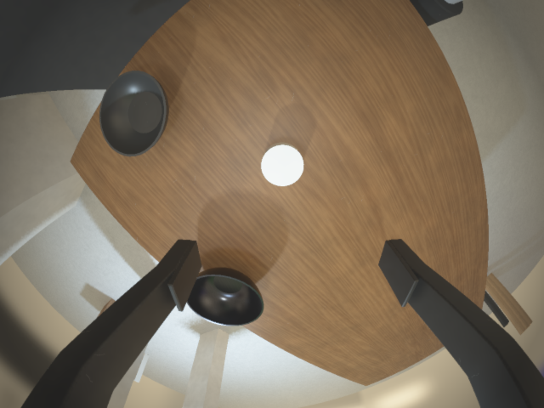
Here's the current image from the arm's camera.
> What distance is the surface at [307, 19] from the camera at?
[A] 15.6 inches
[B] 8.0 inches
B
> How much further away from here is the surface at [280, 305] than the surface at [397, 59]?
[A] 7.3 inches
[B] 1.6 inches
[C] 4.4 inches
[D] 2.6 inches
A
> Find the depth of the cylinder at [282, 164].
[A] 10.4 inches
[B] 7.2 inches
A
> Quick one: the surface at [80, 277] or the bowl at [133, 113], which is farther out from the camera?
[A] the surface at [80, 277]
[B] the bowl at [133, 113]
A
